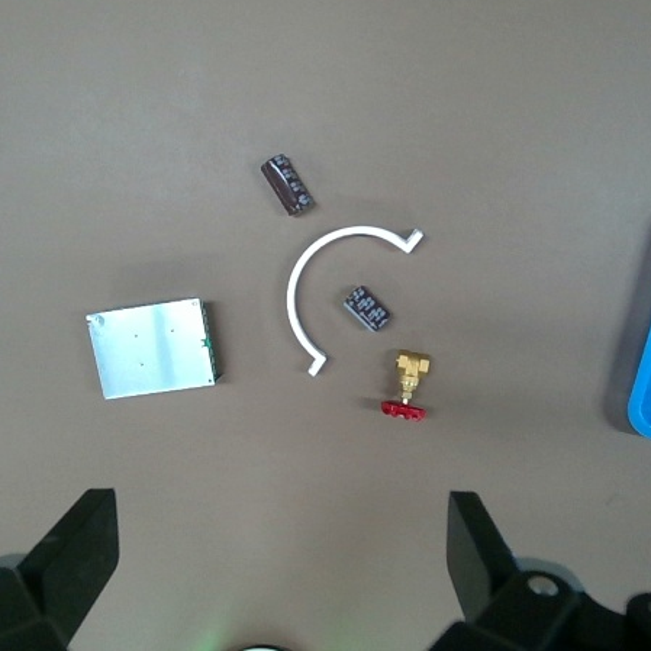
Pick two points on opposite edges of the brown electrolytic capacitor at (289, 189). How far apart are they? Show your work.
Real size ≈ 6.4 cm
Edge pixels: (271, 160), (304, 211)
Size in pixels = √((304 - 271)² + (211 - 160)²) = 61 px
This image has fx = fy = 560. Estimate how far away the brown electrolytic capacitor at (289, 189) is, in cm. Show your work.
Distance = focal length · real size / size in pixels = 560 · 6.4 / 61 = 58.8 cm
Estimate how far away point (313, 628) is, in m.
0.704
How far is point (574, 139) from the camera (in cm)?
60.3
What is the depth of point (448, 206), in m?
0.620
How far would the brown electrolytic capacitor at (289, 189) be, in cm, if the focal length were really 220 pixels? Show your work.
Distance = focal length · real size / size in pixels = 220 · 6.4 / 61 = 23.1 cm
